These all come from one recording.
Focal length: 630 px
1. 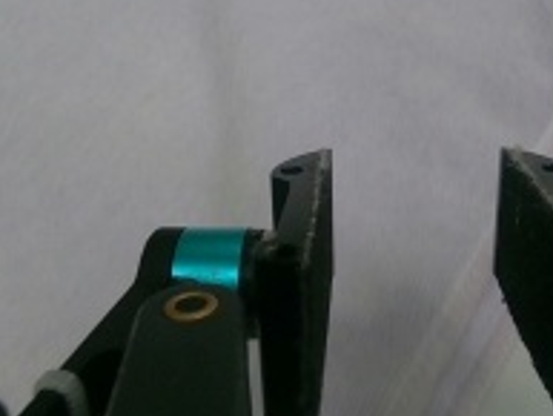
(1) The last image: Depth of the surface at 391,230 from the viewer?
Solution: The surface at 391,230 has a depth from the camera of 14.6 cm.
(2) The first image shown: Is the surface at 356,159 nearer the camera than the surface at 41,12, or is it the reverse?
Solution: Between the surface at 41,12 and the surface at 356,159, the nearer to the camera turns out to be the surface at 356,159.
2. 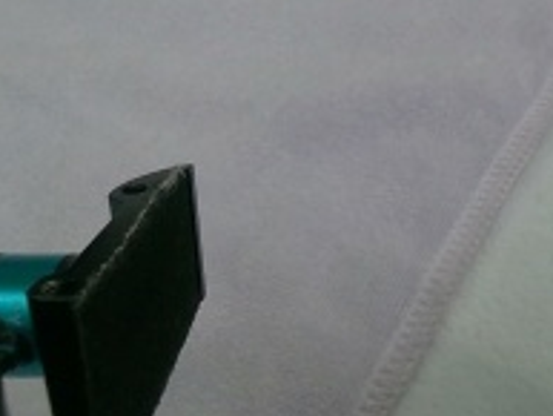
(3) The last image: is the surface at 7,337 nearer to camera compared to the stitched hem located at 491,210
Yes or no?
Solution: Yes
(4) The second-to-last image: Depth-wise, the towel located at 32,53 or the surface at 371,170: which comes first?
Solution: Between the towel located at 32,53 and the surface at 371,170, the one more in the foreground is the surface at 371,170.
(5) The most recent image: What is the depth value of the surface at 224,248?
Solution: Measured from the camera, the surface at 224,248 is 15.7 cm away.
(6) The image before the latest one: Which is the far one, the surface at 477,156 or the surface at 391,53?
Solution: Between the surface at 477,156 and the surface at 391,53, the object deeper in the scene is the surface at 391,53.
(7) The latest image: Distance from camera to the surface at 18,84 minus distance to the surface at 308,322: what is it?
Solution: The surface at 18,84 is farther from the camera than the surface at 308,322 by 7.1 cm.
